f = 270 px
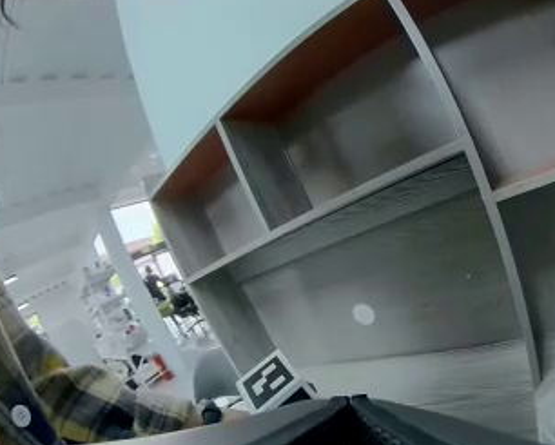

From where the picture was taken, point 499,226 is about 22 centimetres away.
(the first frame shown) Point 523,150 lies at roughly 28 centimetres from the camera.
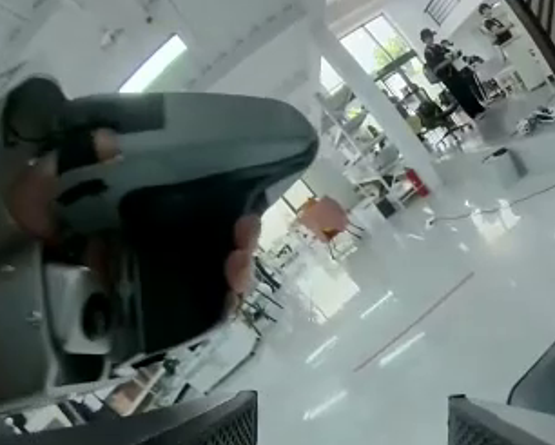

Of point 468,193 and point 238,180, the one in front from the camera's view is point 238,180.
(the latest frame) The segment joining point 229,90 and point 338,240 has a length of 250 centimetres.
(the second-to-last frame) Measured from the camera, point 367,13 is 30 centimetres away.
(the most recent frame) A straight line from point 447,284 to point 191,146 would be 174 centimetres long.
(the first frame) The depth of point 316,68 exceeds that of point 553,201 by 14 centimetres.
